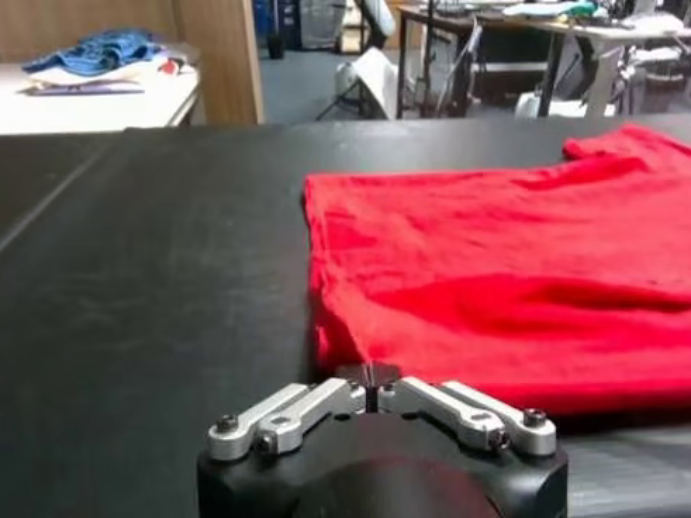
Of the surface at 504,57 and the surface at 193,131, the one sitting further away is the surface at 504,57.
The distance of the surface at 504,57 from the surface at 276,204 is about 4059 millimetres.
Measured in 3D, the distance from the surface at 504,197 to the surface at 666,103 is 3541 millimetres.
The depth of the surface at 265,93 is 4096 millimetres.
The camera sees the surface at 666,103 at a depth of 3137 millimetres.
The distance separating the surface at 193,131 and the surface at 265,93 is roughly 3736 millimetres.
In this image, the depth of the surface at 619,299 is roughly 292 millimetres.
